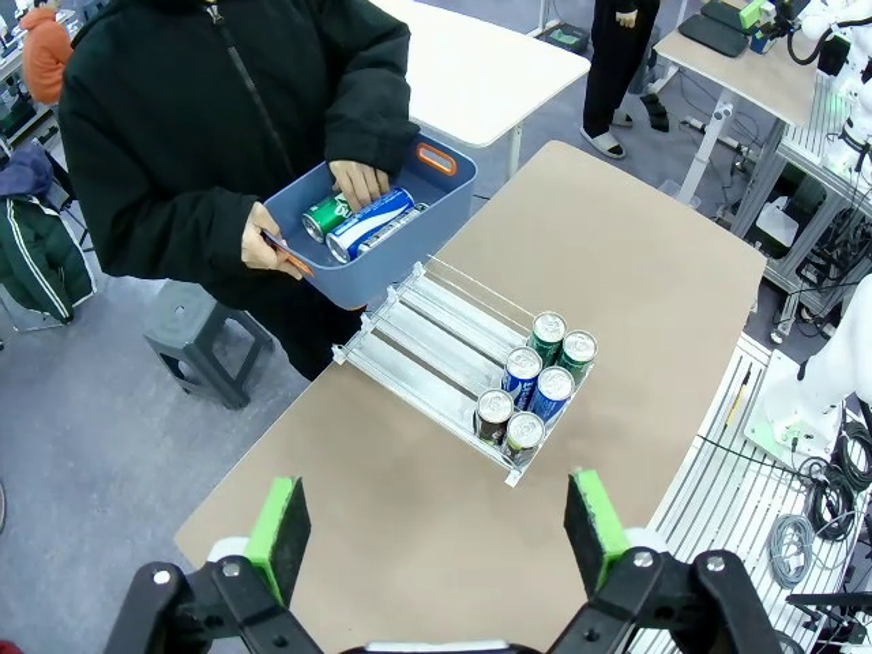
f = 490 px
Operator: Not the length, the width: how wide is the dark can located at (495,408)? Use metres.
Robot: Approximately 0.045 metres.
